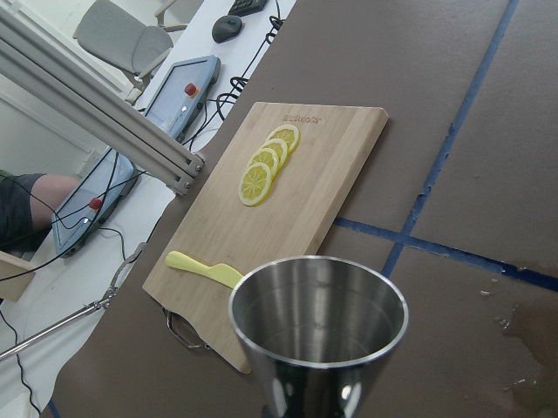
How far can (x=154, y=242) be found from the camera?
630 mm

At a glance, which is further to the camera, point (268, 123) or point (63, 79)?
point (268, 123)

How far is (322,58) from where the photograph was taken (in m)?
0.616

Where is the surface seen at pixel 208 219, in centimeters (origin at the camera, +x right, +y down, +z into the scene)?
(-9.7, 1.1, 55.9)

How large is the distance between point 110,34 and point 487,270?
6.660 ft

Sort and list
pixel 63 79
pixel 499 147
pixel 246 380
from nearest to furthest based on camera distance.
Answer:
pixel 499 147 → pixel 246 380 → pixel 63 79

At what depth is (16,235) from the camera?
129.8cm

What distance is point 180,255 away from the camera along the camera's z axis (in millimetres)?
546

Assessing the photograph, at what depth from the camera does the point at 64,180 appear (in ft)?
4.202

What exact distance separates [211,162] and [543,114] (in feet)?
1.447

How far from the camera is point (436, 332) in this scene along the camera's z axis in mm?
332

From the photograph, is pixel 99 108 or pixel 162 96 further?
pixel 162 96

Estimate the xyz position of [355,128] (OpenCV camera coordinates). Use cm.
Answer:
(8.9, -9.8, 47.7)

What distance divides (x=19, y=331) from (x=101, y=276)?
1.015 ft

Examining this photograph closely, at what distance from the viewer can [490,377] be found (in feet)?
0.966

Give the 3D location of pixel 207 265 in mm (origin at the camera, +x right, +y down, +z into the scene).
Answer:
(-92, 68, 513)

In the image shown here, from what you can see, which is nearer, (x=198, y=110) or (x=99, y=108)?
(x=99, y=108)

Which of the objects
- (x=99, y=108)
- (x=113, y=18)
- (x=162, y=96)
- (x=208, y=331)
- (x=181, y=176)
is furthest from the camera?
(x=113, y=18)

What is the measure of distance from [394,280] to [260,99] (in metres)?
0.404

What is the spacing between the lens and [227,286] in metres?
0.471

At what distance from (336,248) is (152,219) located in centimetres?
56.9

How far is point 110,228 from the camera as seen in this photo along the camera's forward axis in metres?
0.980

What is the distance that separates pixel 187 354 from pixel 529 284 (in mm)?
365
